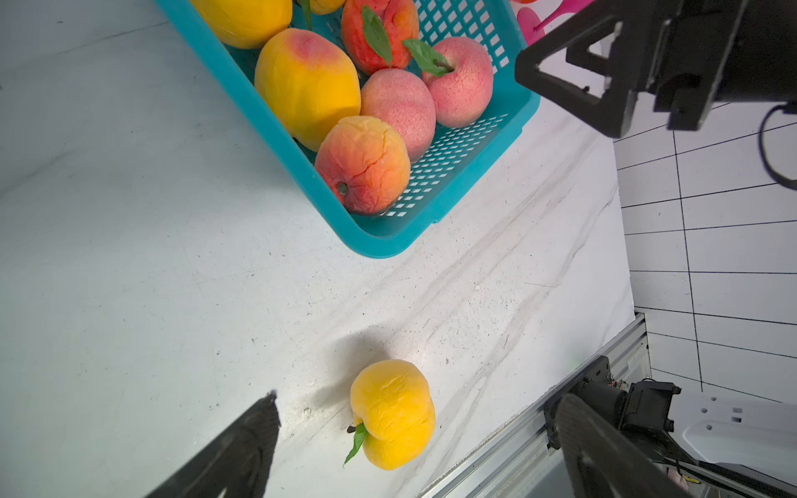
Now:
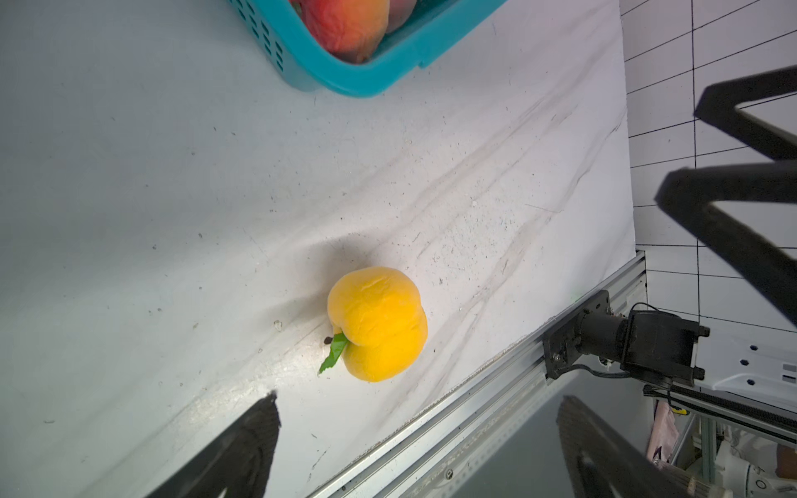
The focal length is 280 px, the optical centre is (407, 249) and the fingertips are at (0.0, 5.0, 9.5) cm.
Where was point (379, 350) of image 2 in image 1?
[394, 443]
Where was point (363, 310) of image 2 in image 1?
[382, 408]
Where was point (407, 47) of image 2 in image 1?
[425, 211]
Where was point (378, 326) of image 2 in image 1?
[394, 423]
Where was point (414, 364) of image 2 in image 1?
[423, 450]
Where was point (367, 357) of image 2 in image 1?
[384, 449]
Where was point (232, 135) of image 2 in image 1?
[282, 257]
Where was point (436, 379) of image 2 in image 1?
[442, 454]
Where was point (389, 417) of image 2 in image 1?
[398, 492]
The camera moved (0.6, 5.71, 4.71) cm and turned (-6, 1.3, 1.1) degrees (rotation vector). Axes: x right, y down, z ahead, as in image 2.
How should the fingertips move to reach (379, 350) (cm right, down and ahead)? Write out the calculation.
Match in image 1: (394, 443)
Lens distortion: small, but non-square pixels can throw off triangulation
Depth by eye ≈ 18.8 cm
Right of the camera ≈ -1.9 cm
Down from the camera ≈ 6.4 cm
From the fingertips = (right, down, depth) − fingertips = (-1.9, 6.4, 18.8) − (0.0, 5.0, 9.5) = (-1.9, 1.4, 9.3) cm
Between the fingers? no
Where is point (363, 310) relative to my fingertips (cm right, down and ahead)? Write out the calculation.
Match in image 1: (382, 408)
Lens distortion: small, but non-square pixels can throw off triangulation
Depth by eye ≈ 18.2 cm
Right of the camera ≈ -2.9 cm
Down from the camera ≈ 3.7 cm
From the fingertips = (right, down, depth) − fingertips = (-2.9, 3.7, 18.2) − (0.0, 5.0, 9.5) = (-2.9, -1.3, 8.7) cm
Between the fingers? no
